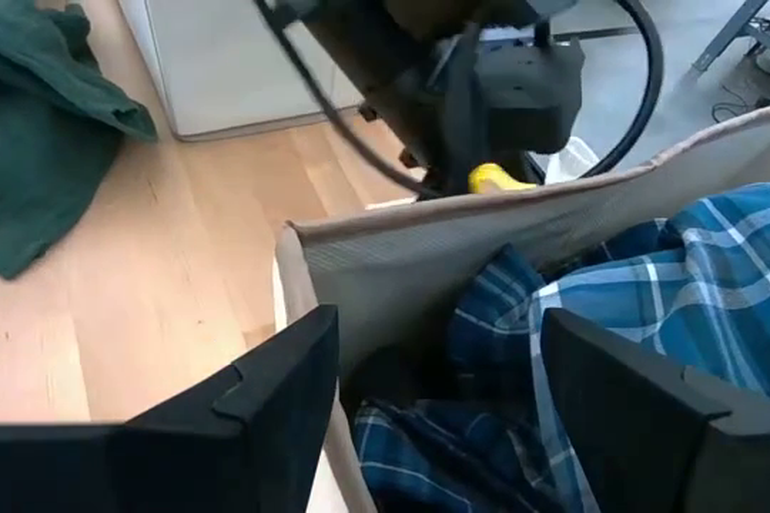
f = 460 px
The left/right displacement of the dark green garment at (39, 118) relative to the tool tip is 29 centimetres to the left.
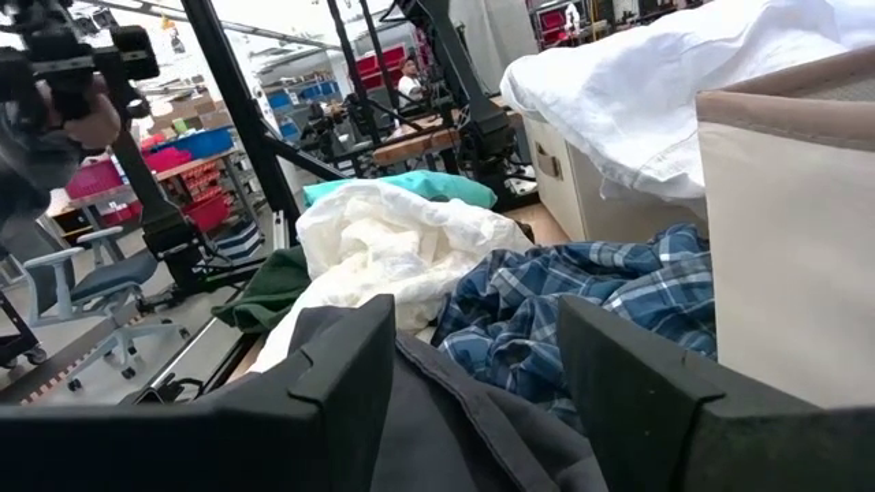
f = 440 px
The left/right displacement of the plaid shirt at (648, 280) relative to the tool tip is 12 centimetres to the right.
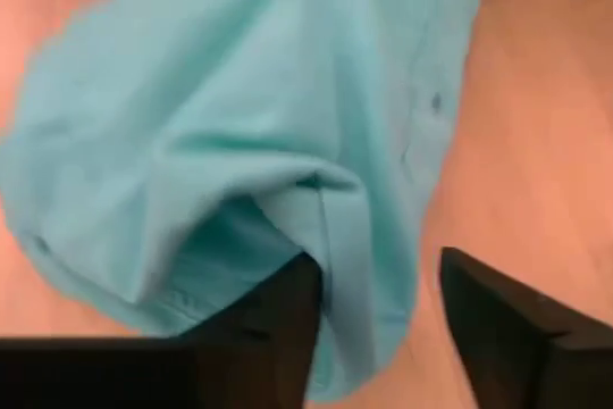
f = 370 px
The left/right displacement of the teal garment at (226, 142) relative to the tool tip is 5 centimetres to the left.
